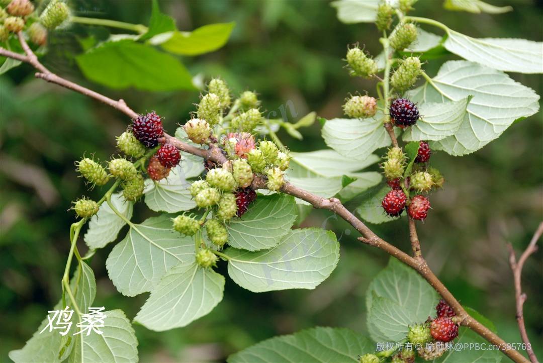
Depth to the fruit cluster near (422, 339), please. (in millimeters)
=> Roughly 279 millimeters.
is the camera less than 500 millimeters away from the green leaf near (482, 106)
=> Yes.
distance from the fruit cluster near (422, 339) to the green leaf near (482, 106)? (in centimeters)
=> Roughly 8.9 centimeters.
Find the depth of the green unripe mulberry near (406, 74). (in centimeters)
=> Roughly 29.4 centimeters.
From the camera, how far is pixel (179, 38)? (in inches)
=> Roughly 15.0 inches.
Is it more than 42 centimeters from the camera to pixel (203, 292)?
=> No.
